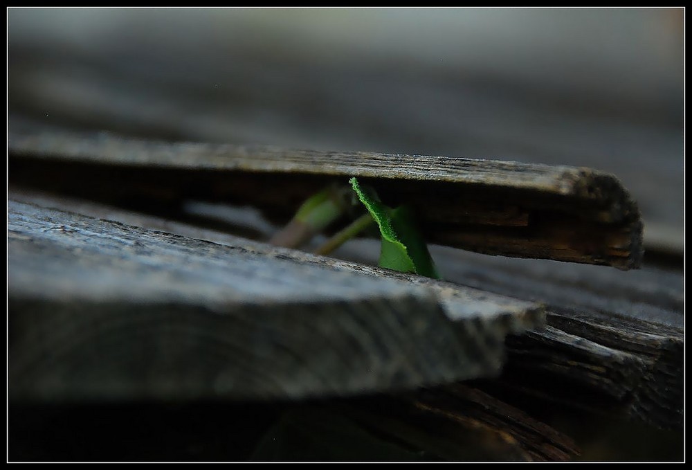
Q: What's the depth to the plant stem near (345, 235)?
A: 0.205 m
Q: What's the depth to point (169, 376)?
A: 0.132 m
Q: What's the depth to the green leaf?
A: 0.190 m
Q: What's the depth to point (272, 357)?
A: 0.133 m
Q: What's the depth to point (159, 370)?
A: 0.131 m
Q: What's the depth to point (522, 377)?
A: 0.181 m
